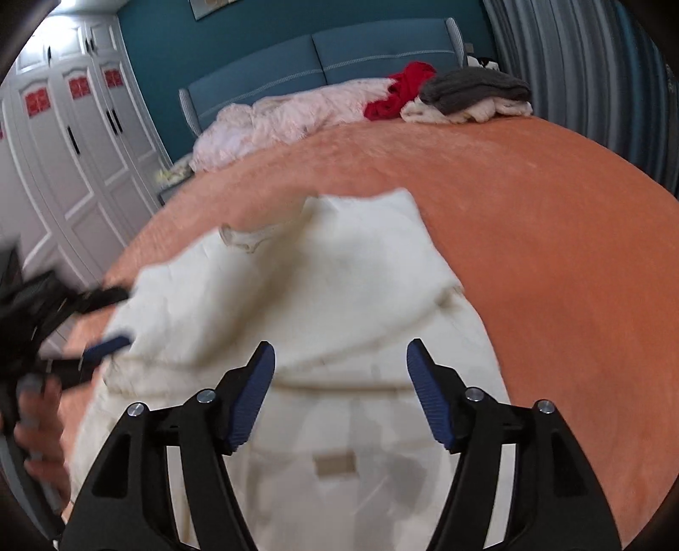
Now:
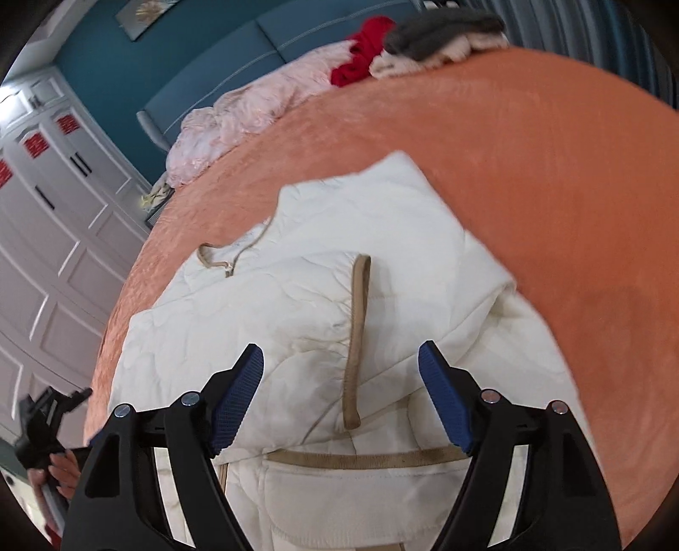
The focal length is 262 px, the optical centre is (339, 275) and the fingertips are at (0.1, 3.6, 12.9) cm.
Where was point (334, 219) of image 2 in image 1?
[343, 228]
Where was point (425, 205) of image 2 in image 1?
[413, 231]
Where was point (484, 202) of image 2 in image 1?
[459, 239]
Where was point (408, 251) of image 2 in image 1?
[393, 258]
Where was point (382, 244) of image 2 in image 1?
[375, 251]
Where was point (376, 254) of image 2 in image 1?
[369, 256]
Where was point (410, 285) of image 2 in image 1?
[390, 286]
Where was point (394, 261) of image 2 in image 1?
[381, 263]
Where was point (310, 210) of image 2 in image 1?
[325, 219]
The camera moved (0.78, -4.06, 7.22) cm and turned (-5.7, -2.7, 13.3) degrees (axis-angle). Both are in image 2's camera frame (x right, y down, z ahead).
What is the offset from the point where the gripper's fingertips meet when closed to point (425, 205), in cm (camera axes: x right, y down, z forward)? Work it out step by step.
In image 1: (413, 231)
Lens distortion: small
Without the rotation = (413, 231) rotated by (5.7, 2.7, -13.3) degrees = (413, 185)
Shift in y = 185 - 205 = -20 px
Pixels from centre = 185 - 275 = -90 px
Depth = (focal length * move down - pixels from centre * move ahead) / shift = (262 * (-4.06) - (-90) * 7.22) / (-20) = (-1063.72 - (-649.8)) / (-20) = -413.92 / (-20) = 20.7 cm
Right of the camera: about 7.3 cm
Down from the camera: about -5.9 cm
Offset = (right, down, depth) - fingertips = (7.3, -5.9, 20.7) - (0.1, 3.6, 12.9) = (7.2, -9.5, 7.8) cm
If I closed now, would that point be between the fingertips? no
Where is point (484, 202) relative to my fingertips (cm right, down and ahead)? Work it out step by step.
In image 1: (459, 239)
Lens distortion: too large to triangulate
Depth: about 21.5 cm
Right of the camera: about 13.8 cm
Down from the camera: about -6.9 cm
Offset = (right, down, depth) - fingertips = (13.8, -6.9, 21.5) - (0.1, 3.6, 12.9) = (13.7, -10.5, 8.6) cm
If I closed now, would that point be between the fingertips? no
